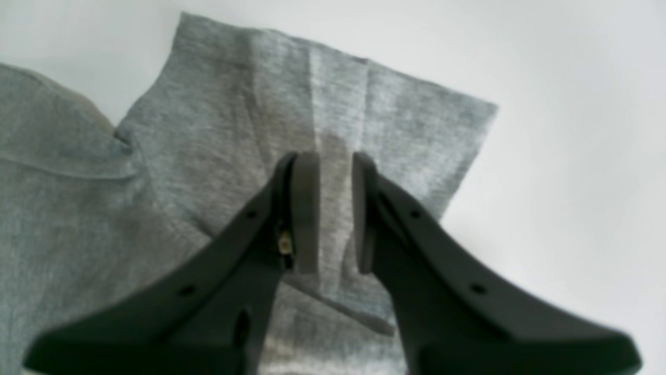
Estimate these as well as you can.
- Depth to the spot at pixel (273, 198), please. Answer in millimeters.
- 90 millimeters.
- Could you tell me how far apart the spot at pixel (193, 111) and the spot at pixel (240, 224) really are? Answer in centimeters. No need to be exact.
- 10 centimeters.
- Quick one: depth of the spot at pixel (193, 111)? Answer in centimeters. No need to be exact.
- 15 centimeters.
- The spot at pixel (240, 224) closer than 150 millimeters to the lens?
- Yep.
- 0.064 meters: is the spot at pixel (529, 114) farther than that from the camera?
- Yep.
